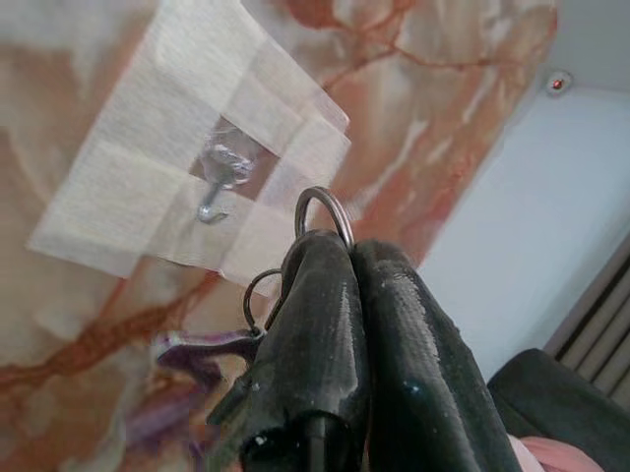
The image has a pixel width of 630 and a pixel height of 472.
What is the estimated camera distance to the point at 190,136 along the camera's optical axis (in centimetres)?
14.5

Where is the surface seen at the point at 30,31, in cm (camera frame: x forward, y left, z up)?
(10.7, 7.7, 5.4)

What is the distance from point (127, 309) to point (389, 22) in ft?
0.581

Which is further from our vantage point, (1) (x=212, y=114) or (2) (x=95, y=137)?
(1) (x=212, y=114)

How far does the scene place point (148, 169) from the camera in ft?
0.459

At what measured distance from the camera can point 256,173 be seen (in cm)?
17.2

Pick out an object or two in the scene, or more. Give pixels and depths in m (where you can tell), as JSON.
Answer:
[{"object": "key ring", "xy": [325, 211]}, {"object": "keys", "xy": [198, 350]}, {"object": "hook", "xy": [218, 187], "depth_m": 0.162}]

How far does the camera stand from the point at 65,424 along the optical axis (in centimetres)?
16.6

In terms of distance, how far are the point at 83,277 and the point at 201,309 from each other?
2.29 inches

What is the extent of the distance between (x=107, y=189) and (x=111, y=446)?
0.437 feet

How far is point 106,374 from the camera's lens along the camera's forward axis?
168 millimetres

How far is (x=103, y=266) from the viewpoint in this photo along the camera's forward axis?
14.5 centimetres

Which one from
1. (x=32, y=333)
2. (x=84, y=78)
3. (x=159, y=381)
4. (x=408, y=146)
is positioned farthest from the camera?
(x=408, y=146)

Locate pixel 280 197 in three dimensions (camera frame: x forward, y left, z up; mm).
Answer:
(188, 17, 16)

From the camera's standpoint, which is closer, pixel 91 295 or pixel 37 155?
pixel 37 155

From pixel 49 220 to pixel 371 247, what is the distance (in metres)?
0.106

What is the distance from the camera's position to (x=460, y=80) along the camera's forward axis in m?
0.255

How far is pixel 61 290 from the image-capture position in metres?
0.139
